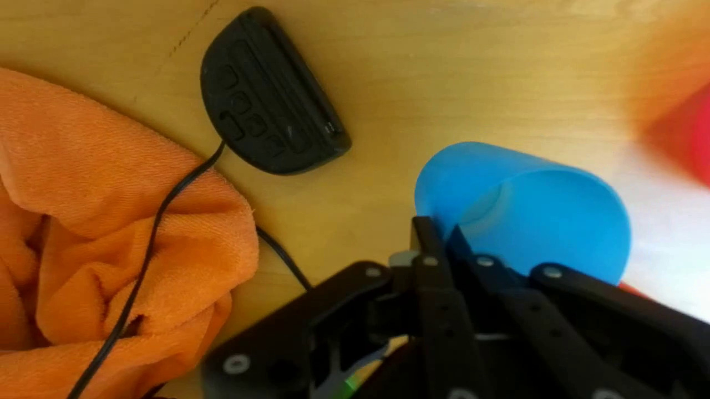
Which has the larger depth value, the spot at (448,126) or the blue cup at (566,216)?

the spot at (448,126)

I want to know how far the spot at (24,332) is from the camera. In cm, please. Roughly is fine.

around 26 cm

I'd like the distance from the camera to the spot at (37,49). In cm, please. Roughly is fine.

around 27 cm

